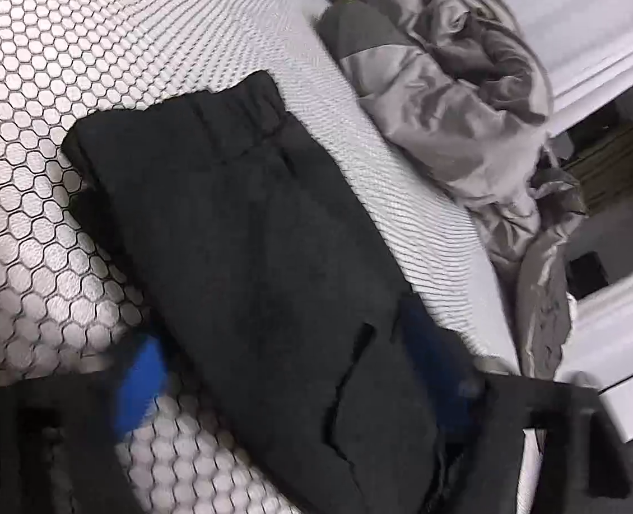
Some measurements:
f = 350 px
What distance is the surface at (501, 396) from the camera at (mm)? 72 millimeters
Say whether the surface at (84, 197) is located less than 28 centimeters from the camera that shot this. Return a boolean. True
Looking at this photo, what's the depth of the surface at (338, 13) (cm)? 52.9 centimeters
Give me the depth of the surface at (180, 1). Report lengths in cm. 23.4 centimeters
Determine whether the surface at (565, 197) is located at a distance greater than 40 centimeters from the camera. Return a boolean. True
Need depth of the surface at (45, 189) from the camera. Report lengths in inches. 4.5 inches
